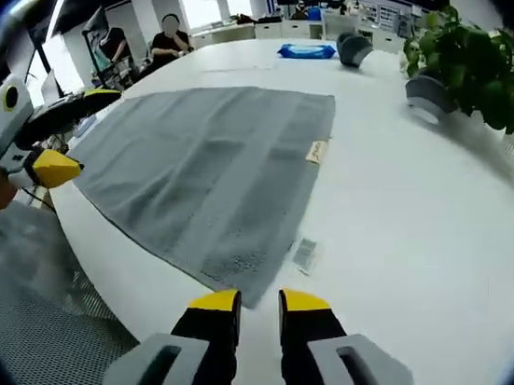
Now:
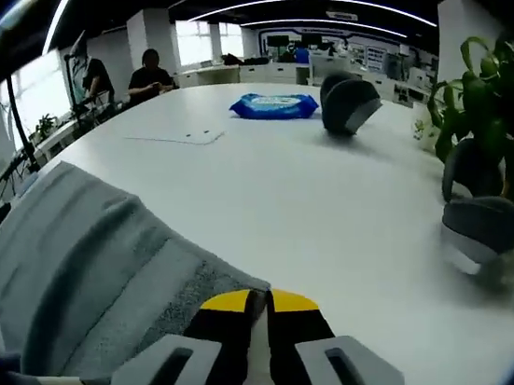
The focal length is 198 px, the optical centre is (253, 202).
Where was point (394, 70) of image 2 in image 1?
[404, 29]
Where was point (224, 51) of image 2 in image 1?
[232, 12]
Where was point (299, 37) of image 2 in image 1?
out of view
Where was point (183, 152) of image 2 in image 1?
[258, 72]
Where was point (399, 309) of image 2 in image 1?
[385, 118]
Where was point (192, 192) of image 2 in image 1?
[278, 84]
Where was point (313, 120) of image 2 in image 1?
[333, 60]
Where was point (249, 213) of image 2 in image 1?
[312, 89]
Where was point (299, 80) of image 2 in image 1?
[313, 36]
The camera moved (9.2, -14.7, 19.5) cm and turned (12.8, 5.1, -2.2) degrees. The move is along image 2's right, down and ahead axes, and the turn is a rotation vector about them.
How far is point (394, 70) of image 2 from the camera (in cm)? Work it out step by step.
In image 1: (404, 29)
Lens distortion: too large to triangulate
Estimated depth ~ 179.4 cm
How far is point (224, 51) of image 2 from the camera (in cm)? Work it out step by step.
In image 1: (232, 12)
Lens distortion: too large to triangulate
Estimated depth ~ 465.6 cm
